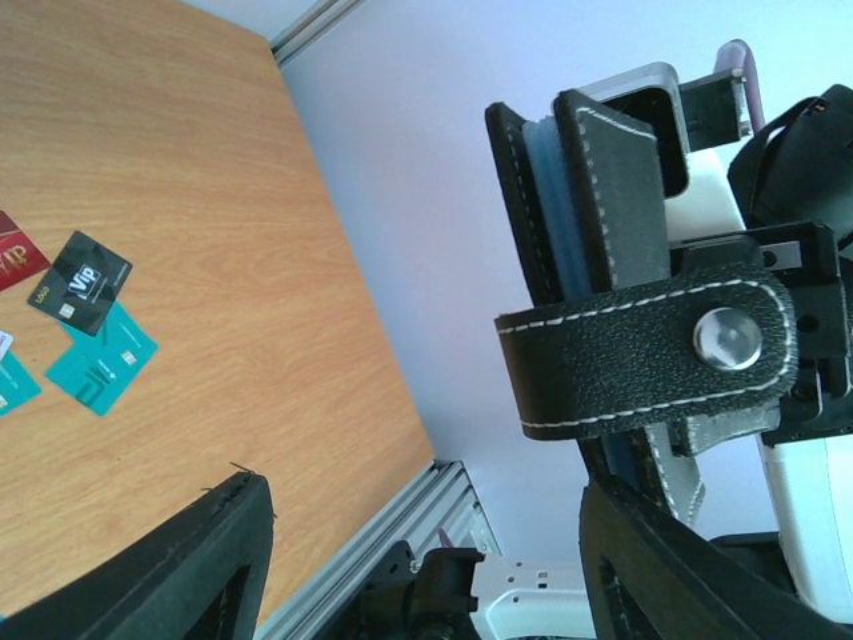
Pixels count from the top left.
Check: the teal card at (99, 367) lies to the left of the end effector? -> Yes
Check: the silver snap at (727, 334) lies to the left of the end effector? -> No
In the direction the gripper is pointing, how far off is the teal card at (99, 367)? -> About 0.287m, forward only.
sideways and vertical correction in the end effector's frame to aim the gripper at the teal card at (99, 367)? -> Move the gripper 0.270m to the left and 0.150m down.
